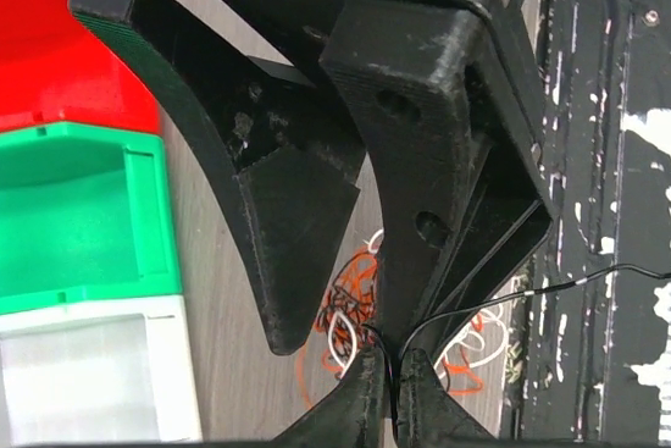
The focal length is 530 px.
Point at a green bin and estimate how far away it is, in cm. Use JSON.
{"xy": [25, 224], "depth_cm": 42.7}
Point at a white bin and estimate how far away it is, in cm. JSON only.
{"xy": [71, 372], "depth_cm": 42.2}
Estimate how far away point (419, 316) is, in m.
0.132
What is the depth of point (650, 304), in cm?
39.4
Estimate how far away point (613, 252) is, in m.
0.398
